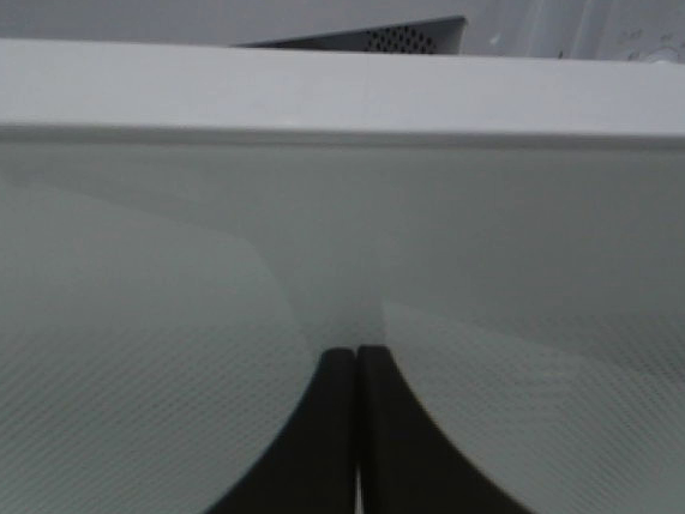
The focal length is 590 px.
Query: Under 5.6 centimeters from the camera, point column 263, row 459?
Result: No.
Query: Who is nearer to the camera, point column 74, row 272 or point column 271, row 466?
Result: From the camera's viewpoint, the closer of point column 74, row 272 and point column 271, row 466 is point column 271, row 466.
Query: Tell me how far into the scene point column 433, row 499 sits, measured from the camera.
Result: Point column 433, row 499 appears at a camera distance of 7.0 centimeters.
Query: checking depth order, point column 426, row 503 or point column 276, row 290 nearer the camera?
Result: Of point column 426, row 503 and point column 276, row 290, nearest the camera position is point column 426, row 503.
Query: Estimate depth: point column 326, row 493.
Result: The estimated depth of point column 326, row 493 from the camera is 7.3 centimeters.
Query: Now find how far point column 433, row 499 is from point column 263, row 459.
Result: As the crow flies, point column 263, row 459 to point column 433, row 499 is 2.4 centimeters.
